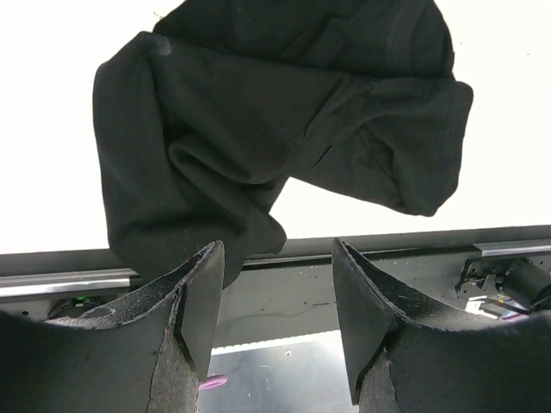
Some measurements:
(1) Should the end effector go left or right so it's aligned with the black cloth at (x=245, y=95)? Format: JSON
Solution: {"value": "left"}
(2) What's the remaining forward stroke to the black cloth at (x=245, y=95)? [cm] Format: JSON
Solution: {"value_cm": 17.2}
